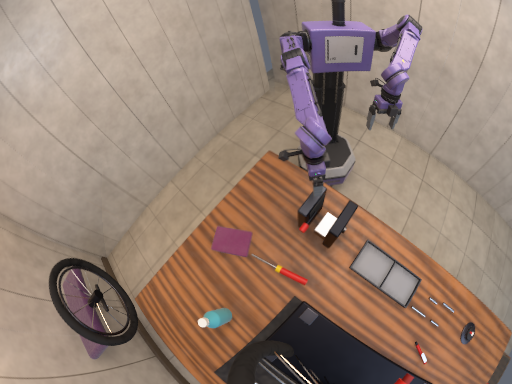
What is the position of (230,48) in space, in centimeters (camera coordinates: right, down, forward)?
(-26.6, -149.9, 166.4)

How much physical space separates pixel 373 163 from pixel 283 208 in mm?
1342

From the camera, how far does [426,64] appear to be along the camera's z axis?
3.123ft

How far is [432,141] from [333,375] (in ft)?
7.290

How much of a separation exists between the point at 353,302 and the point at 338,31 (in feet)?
3.815

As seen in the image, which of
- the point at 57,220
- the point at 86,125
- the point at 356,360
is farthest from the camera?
the point at 57,220

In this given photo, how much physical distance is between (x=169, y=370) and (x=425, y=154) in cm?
334.9

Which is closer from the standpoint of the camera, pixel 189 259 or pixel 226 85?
pixel 189 259

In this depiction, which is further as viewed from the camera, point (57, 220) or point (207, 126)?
point (207, 126)

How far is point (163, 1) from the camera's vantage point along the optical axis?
899mm

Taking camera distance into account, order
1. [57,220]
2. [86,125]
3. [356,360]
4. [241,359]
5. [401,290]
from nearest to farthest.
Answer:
[241,359]
[356,360]
[401,290]
[86,125]
[57,220]

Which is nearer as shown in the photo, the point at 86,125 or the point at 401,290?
the point at 401,290

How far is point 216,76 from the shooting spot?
178.0cm

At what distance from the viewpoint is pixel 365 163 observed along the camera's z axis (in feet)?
5.596

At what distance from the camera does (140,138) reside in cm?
155.4

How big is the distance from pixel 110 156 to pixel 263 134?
5.212ft

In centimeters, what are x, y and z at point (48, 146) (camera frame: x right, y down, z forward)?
(-158.6, -34.8, 86.8)

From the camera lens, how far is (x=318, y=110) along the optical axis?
1.472 feet

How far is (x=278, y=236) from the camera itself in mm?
849

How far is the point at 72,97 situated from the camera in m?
0.866

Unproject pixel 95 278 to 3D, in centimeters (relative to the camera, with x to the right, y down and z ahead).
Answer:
(-166.4, 89.7, 142.0)

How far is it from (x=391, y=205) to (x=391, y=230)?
3.106 feet

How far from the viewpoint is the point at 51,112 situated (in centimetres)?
77.6
